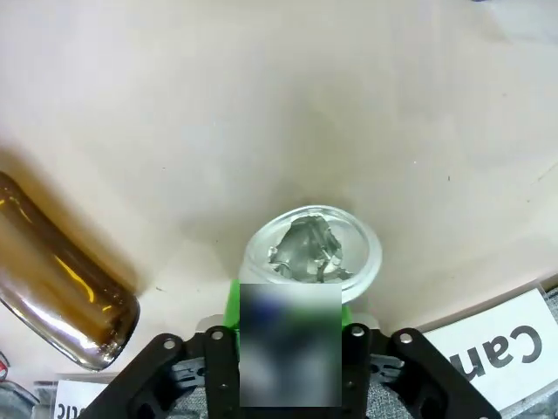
Give the range difference of the point at <46, 362> relative to the point at <411, 238>. Give it in inches. Number only.
=> 2.9
So how far is the point at <46, 362> from the point at <515, 99>? Give it in inches. Number only.
=> 16.6
Compute the depth of the point at <546, 223> in camera coordinates. Give it in inches. Number only.
=> 6.0
